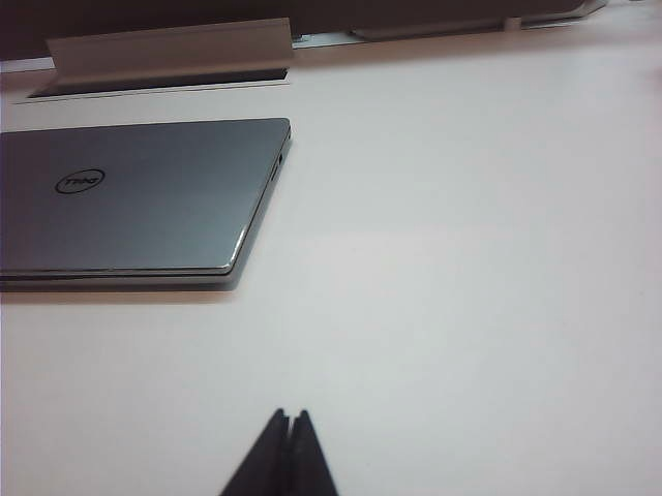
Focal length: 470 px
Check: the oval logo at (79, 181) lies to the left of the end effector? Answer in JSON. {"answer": true}
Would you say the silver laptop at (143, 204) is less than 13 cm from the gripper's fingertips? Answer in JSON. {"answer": false}
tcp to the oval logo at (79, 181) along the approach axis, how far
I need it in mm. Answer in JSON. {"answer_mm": 302}
